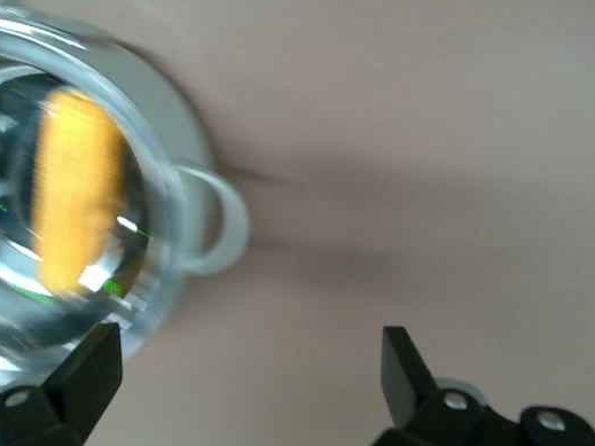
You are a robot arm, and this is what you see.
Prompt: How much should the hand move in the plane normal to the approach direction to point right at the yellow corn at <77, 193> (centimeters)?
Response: It's 13.8 centimeters left and 2.8 centimeters up.

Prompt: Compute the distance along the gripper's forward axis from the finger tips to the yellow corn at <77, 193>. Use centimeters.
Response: It's 16.2 centimeters.

